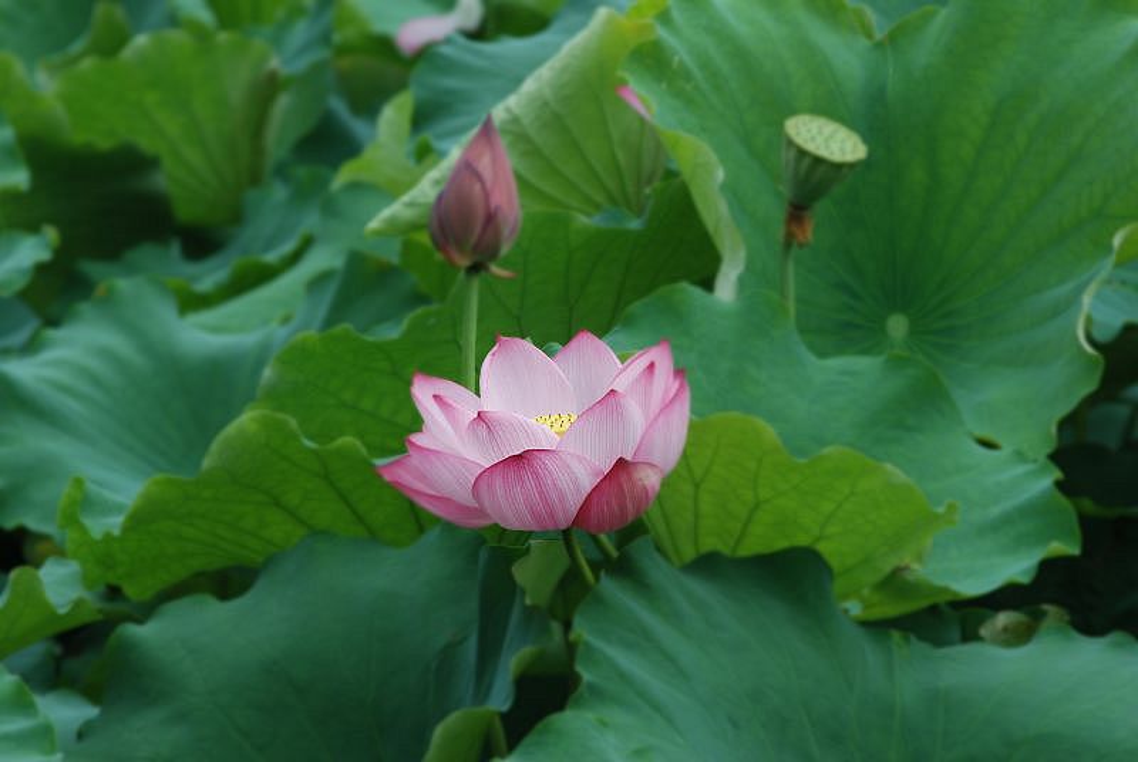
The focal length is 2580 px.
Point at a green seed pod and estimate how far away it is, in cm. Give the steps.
Pixel: (817, 157)
Edge pixels: (791, 205), (835, 122)
Size in pixels = √((835 − 791)² + (205 − 122)²) = 94 px
Real size ≈ 7.0 cm
Depth = focal length × real size ÷ size in pixels = 2580 × 7.0 ÷ 94 = 192.1 cm
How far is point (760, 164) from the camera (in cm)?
216.9
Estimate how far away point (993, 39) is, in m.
2.187
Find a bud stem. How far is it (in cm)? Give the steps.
Pixel: (470, 324)
Edge pixels: (468, 388), (470, 267)
Size in pixels = √((470 − 468)² + (388 − 267)²) = 121 px
Real size ≈ 8.7 cm
Depth = focal length × real size ÷ size in pixels = 2580 × 8.7 ÷ 121 = 185.5 cm
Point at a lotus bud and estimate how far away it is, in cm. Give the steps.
Pixel: (477, 204)
Edge pixels: (465, 267), (492, 120)
Size in pixels = √((492 − 465)² + (267 − 120)²) = 149 px
Real size ≈ 10.8 cm
Depth = focal length × real size ÷ size in pixels = 2580 × 10.8 ÷ 149 = 187.0 cm
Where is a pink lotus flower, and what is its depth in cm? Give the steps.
Pixel: (548, 437)
Edge pixels: (380, 468), (687, 411)
Size in pixels = √((687 − 380)² + (468 − 411)²) = 312 px
Real size ≈ 19.8 cm
Depth = focal length × real size ÷ size in pixels = 2580 × 19.8 ÷ 312 = 163.7 cm
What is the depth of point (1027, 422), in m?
2.020
